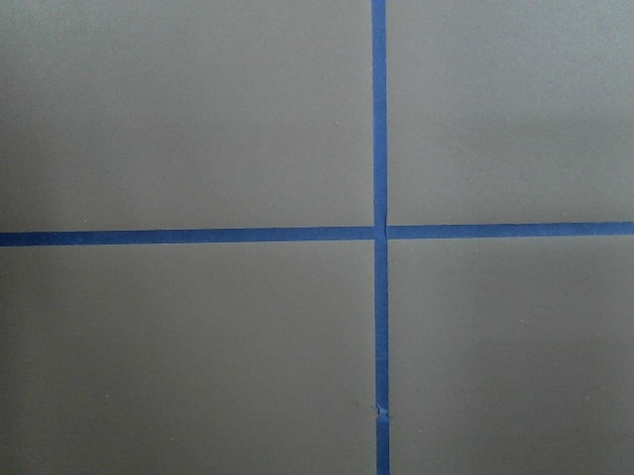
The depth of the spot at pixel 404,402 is 34.4 centimeters.
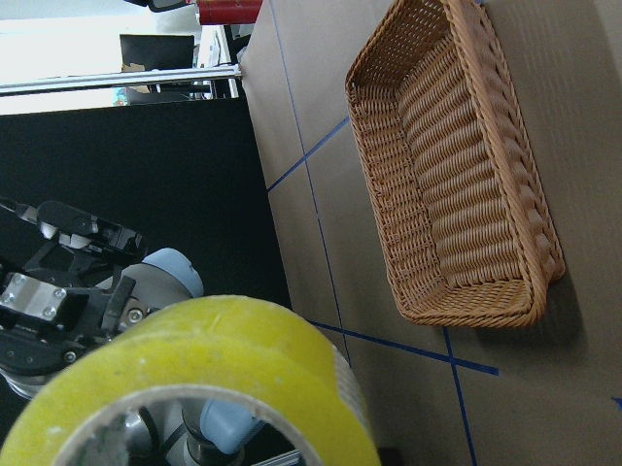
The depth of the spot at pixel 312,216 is 104.1 centimeters.
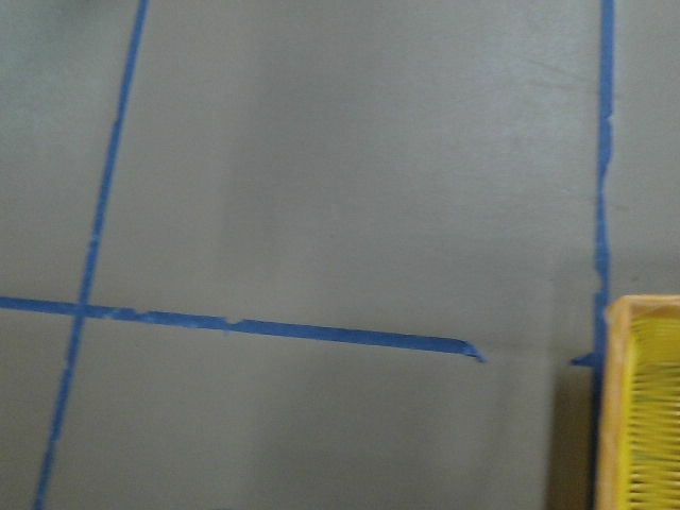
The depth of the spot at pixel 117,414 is 38.2 centimeters.
